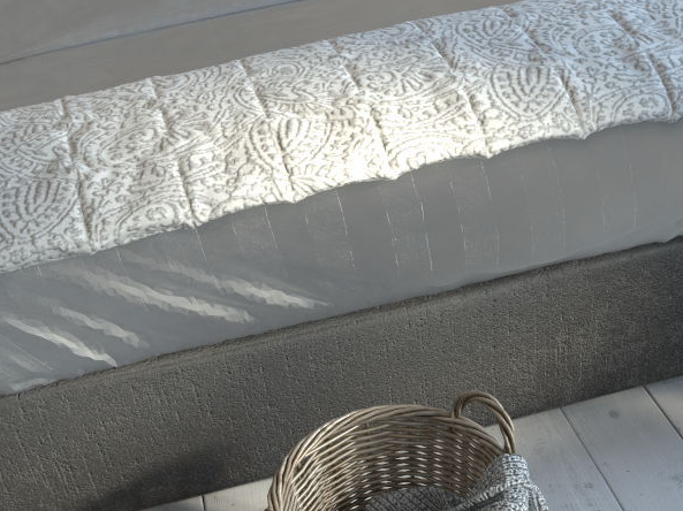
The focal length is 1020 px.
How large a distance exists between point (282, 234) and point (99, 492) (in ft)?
1.72

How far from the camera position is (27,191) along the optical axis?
140 centimetres

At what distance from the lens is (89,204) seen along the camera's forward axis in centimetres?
138

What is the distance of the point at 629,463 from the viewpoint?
1.64 meters

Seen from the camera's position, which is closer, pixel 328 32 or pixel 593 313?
pixel 593 313

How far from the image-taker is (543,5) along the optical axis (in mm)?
1688

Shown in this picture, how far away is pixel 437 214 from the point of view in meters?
1.44

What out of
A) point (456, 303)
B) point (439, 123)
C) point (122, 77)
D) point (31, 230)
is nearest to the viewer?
point (31, 230)

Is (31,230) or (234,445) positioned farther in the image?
(234,445)

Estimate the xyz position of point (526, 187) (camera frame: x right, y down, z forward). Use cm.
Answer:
(26, -10, 146)

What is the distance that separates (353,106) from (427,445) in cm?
49

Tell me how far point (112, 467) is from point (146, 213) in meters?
0.44

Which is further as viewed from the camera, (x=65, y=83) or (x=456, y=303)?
(x=65, y=83)

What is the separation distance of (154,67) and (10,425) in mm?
678

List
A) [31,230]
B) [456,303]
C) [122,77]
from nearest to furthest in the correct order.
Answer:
[31,230]
[456,303]
[122,77]

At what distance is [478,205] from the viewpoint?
4.75ft

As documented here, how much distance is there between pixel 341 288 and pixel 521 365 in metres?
0.36

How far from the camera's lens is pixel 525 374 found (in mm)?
1654

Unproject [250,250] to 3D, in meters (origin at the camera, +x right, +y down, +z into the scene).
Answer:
(-0.13, -0.01, 1.41)

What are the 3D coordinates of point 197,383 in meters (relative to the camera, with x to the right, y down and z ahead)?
(-0.21, 0.19, 1.51)

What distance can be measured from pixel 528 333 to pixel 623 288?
0.17 m

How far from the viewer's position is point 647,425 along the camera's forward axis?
5.61 ft

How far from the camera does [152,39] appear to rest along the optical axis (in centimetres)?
193
